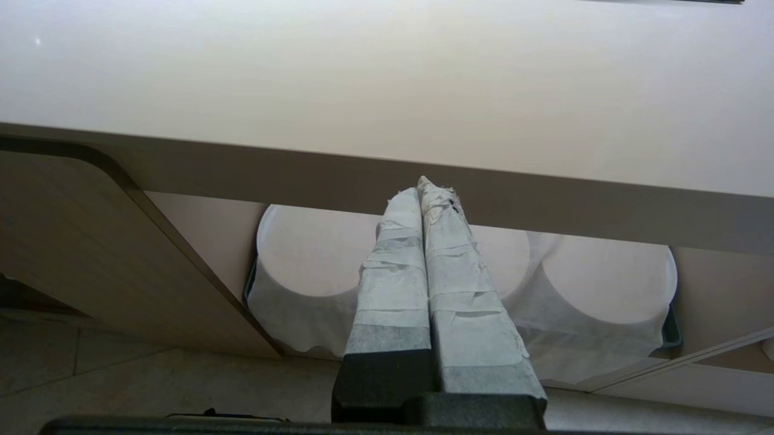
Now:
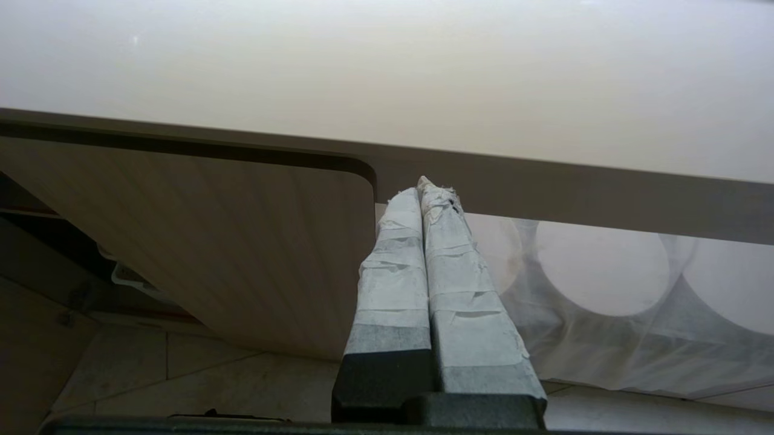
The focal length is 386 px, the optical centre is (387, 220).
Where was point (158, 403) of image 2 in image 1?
[62, 399]
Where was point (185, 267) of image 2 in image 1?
[20, 257]
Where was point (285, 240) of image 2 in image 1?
[74, 226]
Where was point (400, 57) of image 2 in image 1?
[128, 41]
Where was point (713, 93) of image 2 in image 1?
[433, 69]
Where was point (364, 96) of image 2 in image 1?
[69, 78]
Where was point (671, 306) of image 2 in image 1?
[530, 295]
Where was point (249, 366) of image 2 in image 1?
[158, 361]
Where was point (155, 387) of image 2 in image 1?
[61, 383]
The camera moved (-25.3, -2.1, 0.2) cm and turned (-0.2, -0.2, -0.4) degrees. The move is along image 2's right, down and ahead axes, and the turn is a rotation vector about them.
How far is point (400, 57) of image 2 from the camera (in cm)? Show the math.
Same point in image 1: (128, 41)
Lens distortion: small
Corrected for the turn = (128, 41) rotated by (0.2, 0.2, 0.4) degrees = (131, 38)
Shift in x = 131 - 400 = -269 px
Pixels from centre = 131 - 387 = -256 px
Depth = (focal length * move right - pixels from centre * move ahead) / shift = (386 * (-25.3) - (-256) * 0.2) / (-269) = (-9765.8 - (-51.2)) / (-269) = -9714.6 / (-269) = 36.1 cm
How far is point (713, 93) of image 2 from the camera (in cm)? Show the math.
Same point in image 1: (433, 69)
Lens distortion: too large to triangulate
Depth by eye ~ 34.0 cm
